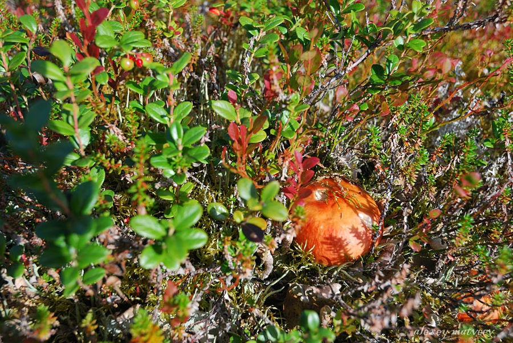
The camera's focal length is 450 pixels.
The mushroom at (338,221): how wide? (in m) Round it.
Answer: 0.06 m.
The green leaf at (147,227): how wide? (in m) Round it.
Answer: 0.01 m.
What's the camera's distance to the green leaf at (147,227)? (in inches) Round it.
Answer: 10 in.
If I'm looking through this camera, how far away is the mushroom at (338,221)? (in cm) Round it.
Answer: 35 cm.
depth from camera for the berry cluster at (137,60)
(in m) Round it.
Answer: 0.34 m.
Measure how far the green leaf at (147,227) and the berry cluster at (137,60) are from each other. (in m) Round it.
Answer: 0.15 m.
